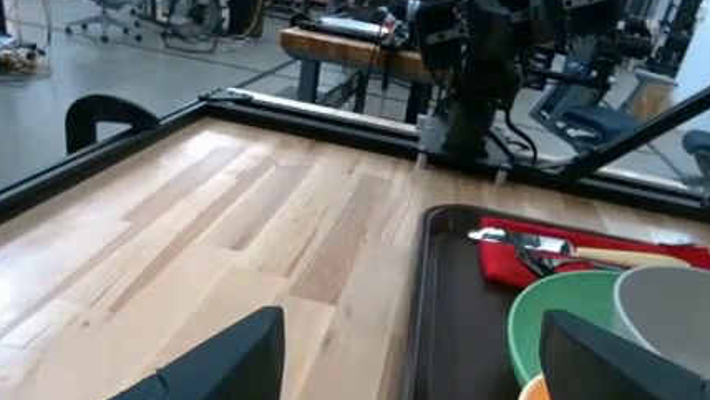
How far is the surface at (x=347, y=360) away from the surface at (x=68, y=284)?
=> The real-world distance between the surface at (x=347, y=360) and the surface at (x=68, y=284) is approximately 20.0 centimetres.
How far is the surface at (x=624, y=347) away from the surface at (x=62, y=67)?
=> The real-world distance between the surface at (x=624, y=347) and the surface at (x=62, y=67) is approximately 476.9 centimetres.
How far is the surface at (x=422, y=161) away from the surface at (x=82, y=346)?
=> The real-world distance between the surface at (x=422, y=161) and the surface at (x=82, y=346) is approximately 49.5 centimetres.
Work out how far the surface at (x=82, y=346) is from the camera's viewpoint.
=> Along the camera's viewing axis, the surface at (x=82, y=346) is 31.9 centimetres out.
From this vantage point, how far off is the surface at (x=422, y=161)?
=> Measured from the camera, the surface at (x=422, y=161) is 72.1 centimetres away.
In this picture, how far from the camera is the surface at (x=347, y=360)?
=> From the viewpoint of this photo, the surface at (x=347, y=360) is 34.2 centimetres away.
